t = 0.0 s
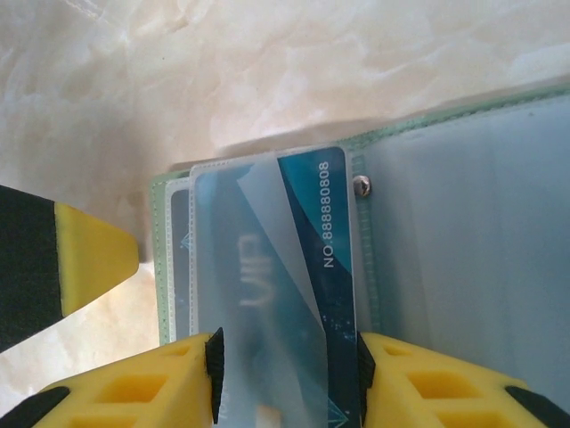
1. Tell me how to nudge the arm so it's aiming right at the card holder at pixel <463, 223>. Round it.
0.05m right and 0.03m up should do it.
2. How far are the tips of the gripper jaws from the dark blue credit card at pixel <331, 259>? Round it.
It measures 0.03m.
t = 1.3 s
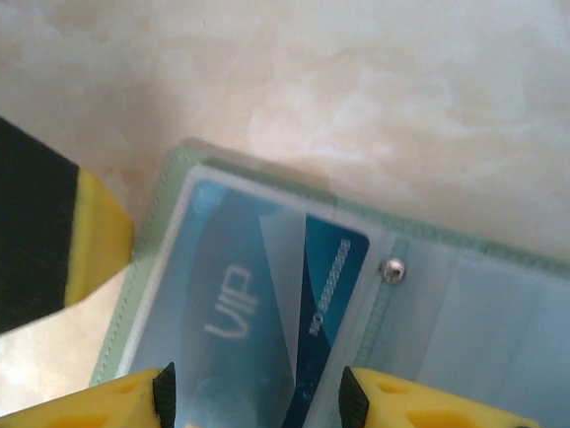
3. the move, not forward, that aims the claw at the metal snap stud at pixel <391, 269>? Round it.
I'd say 0.04m right and 0.01m up.
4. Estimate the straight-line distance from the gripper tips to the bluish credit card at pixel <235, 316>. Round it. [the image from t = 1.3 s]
The fingertips are 0.03m from the bluish credit card at pixel <235, 316>.
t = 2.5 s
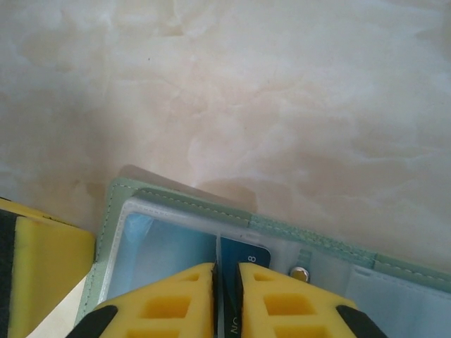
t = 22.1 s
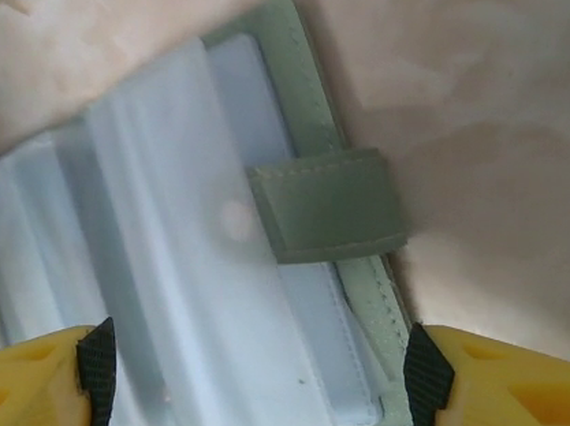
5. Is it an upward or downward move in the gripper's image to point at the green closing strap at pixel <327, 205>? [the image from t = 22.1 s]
Nudge it up.
